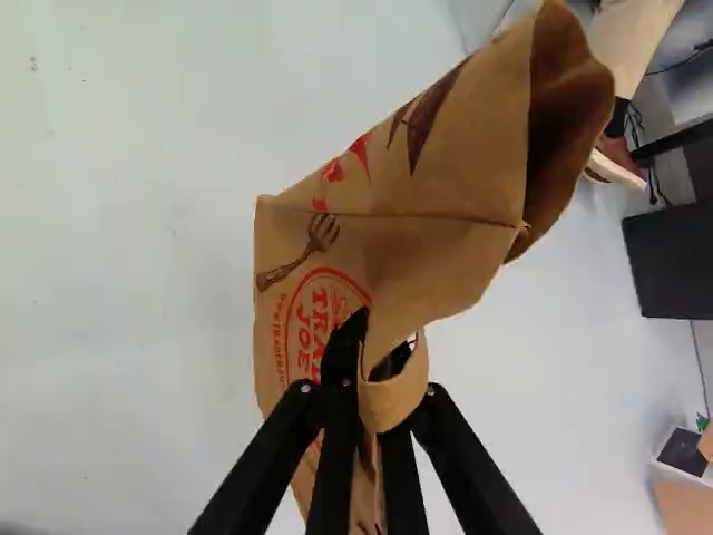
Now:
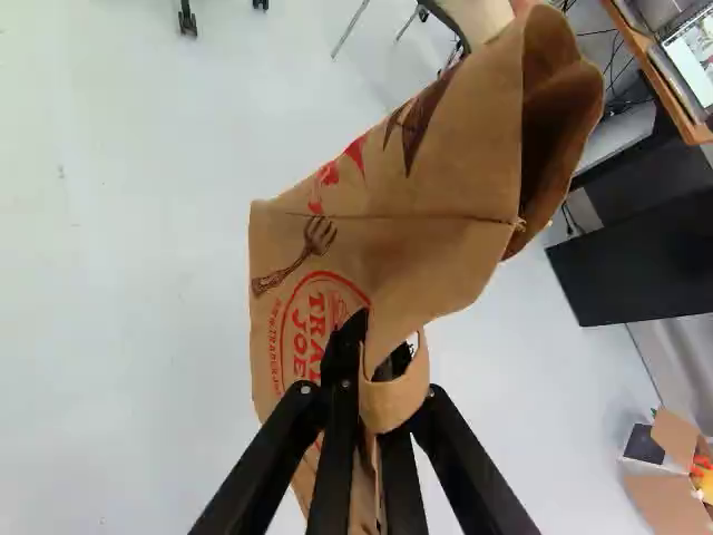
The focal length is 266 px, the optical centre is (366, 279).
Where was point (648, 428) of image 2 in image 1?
[693, 435]
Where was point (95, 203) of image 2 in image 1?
[71, 105]
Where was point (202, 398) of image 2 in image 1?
[197, 356]
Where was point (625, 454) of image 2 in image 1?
[659, 458]
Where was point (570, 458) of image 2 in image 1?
[601, 458]
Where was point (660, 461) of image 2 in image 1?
[699, 473]
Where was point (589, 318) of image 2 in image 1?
[653, 308]
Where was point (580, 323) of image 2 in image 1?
[643, 313]
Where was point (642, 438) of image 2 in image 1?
[681, 444]
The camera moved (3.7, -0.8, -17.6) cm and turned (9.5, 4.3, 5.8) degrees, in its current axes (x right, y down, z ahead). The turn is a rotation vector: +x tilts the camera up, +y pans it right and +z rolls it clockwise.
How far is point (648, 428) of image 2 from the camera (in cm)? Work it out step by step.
Same point in image 1: (693, 435)
Lens distortion: too large to triangulate
Estimated depth ≈ 129.9 cm
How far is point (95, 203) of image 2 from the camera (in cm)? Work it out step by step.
Same point in image 1: (71, 105)
Lens distortion: too large to triangulate
Estimated depth ≈ 74.0 cm
